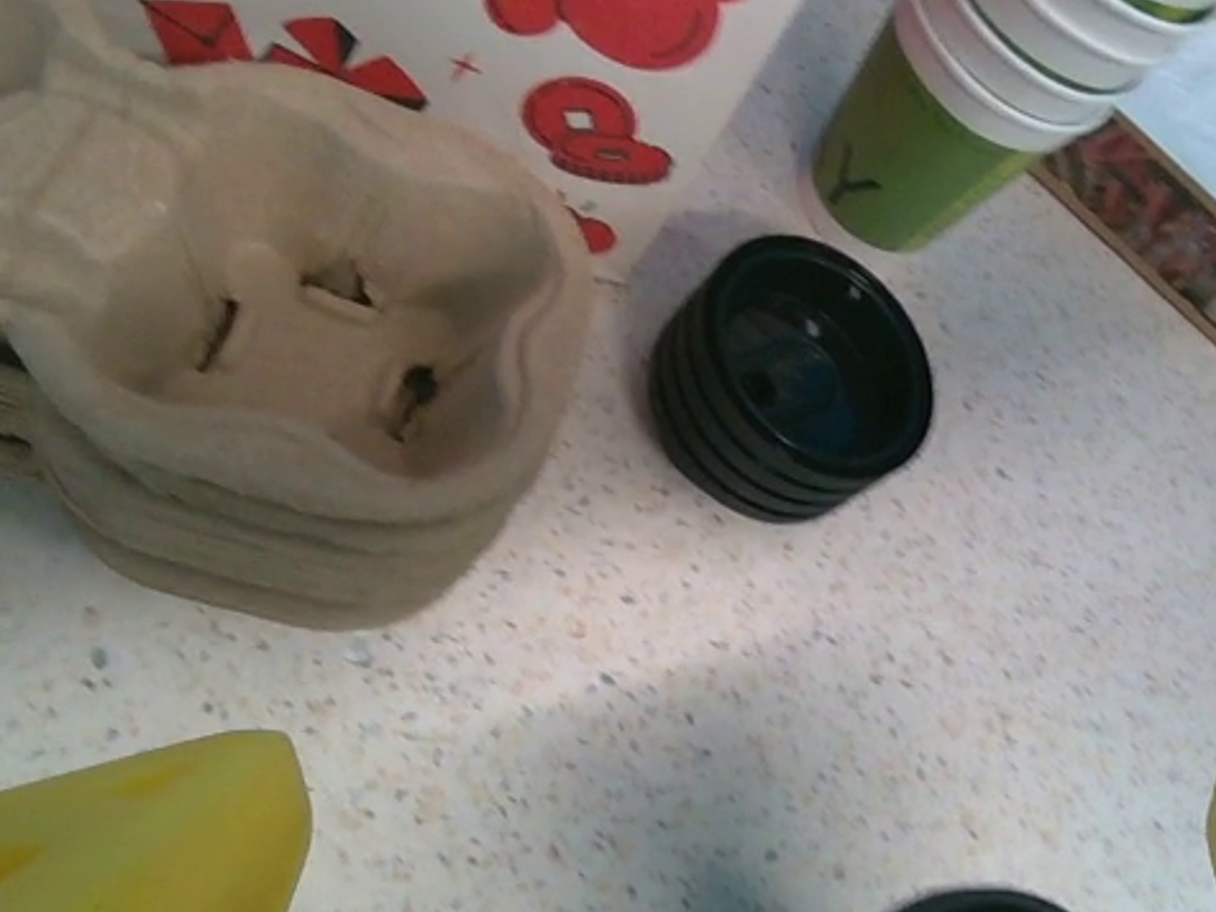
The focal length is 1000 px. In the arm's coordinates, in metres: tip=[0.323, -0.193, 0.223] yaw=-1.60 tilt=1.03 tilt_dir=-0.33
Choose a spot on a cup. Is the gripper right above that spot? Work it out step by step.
Cup: at (922, 142)
Where the gripper would land: (411, 888)
Offset right in the picture ~ 0.127 m
Offset up in the picture ~ 0.242 m
Picture right, in the arm's axes = (cos(yaw), sin(yaw)) = (cos(-1.60), sin(-1.60)) = (-0.029, -1.000)
Picture up, in the arm's axes = (-sin(yaw), cos(yaw)) = (1.000, -0.029)
Move = offset right * picture right + offset up * picture up = 0.127 * (-0.029, -1.000) + 0.242 * (1.000, -0.029) = (0.238, -0.134) m
New position = tip + move = (0.323, -0.193) + (0.238, -0.134) = (0.561, -0.327) m
Distance to move = sqrt(0.238**2 + (-0.134)**2) = 0.273 m
Lined up (within 0.02 m)? 0.273 >= 0.02, so no
